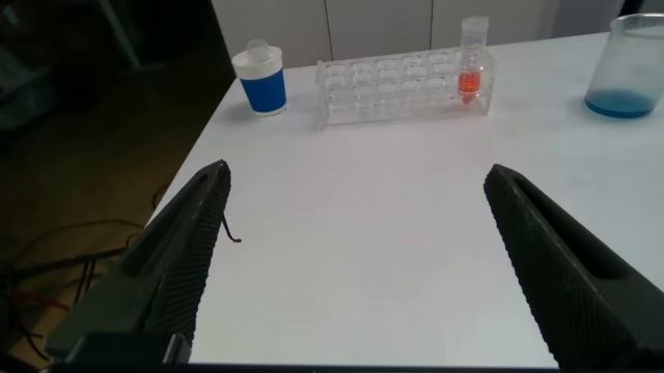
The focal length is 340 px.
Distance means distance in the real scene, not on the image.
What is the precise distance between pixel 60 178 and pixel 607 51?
2.413m

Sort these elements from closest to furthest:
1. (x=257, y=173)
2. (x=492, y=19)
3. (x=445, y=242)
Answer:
(x=445, y=242) → (x=257, y=173) → (x=492, y=19)

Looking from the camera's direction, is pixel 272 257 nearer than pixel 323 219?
Yes

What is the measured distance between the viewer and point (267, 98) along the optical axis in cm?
52.8

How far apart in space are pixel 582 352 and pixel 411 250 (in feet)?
0.824

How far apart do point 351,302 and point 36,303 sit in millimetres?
1510

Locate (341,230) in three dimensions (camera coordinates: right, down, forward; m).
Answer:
(0.017, 0.047, 0.350)

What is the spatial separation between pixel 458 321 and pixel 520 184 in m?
0.199

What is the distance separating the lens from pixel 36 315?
1222 millimetres

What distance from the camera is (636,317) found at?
6.4cm

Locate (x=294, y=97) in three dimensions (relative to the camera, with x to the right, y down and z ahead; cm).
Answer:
(-5.6, -15.4, 58.9)

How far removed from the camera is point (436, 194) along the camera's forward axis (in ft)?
1.211

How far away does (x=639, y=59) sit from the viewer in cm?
37.5

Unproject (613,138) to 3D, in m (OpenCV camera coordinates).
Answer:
(0.344, -0.056, 0.397)

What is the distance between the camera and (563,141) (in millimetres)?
404

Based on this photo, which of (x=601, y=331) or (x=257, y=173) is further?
(x=257, y=173)

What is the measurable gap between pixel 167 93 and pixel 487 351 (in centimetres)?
279.0

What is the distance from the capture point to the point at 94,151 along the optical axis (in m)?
2.084

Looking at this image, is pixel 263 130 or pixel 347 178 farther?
pixel 263 130

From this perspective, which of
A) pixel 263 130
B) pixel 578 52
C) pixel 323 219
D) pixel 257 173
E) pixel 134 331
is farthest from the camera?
pixel 578 52

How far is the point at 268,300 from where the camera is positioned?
0.995ft

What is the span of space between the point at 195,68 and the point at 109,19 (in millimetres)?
912

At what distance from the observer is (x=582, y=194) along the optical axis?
34.1 cm
